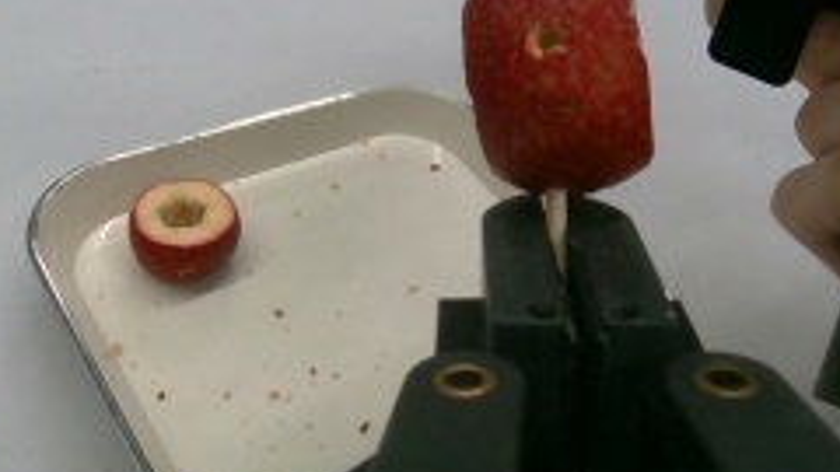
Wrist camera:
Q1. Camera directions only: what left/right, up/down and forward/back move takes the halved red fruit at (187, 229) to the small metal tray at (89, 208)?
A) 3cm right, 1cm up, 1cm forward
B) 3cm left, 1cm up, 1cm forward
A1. B) 3cm left, 1cm up, 1cm forward

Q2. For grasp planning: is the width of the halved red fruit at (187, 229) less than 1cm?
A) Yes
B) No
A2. B) No

